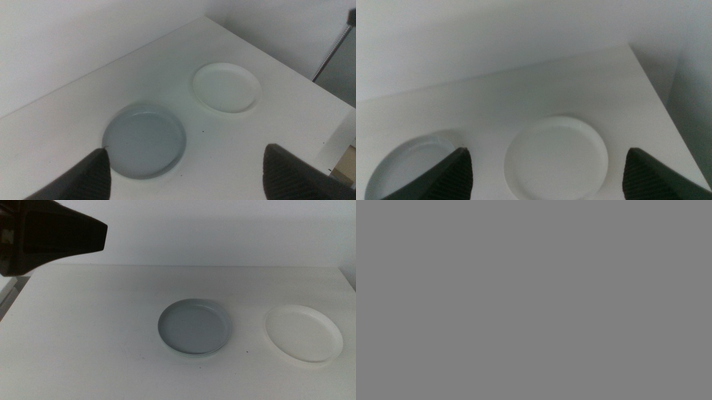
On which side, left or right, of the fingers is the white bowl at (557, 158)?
Right

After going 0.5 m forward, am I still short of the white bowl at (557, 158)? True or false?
False

